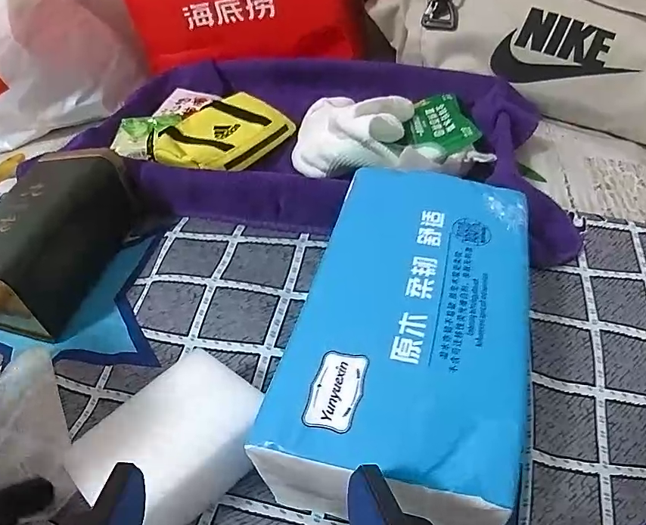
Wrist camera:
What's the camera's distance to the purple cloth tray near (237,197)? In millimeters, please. 284 millimeters
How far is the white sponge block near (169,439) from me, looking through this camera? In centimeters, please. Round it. 16 centimeters
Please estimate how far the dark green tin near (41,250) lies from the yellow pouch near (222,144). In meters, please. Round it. 0.15 meters
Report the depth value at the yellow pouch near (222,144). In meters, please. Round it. 0.32 meters
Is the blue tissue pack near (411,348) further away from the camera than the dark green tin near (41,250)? No
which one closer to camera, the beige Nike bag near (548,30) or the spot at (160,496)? The spot at (160,496)
